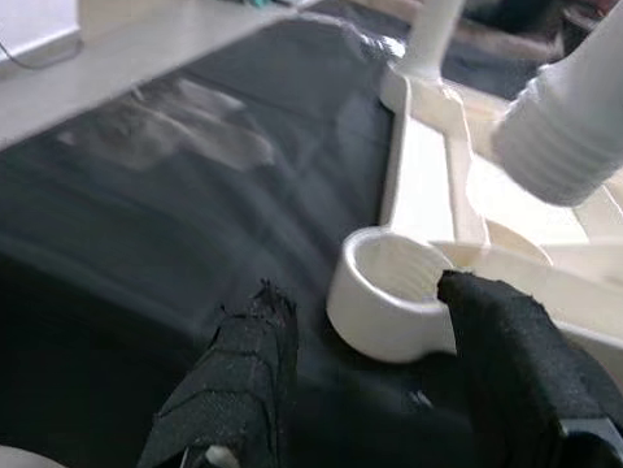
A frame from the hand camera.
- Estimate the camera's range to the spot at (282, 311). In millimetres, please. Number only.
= 93
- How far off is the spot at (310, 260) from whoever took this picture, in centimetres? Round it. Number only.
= 24
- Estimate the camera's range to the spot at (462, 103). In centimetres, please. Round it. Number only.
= 44
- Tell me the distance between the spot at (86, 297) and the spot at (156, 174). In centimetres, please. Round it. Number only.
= 9
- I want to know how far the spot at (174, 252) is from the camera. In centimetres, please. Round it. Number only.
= 22
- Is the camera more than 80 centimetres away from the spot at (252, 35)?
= no
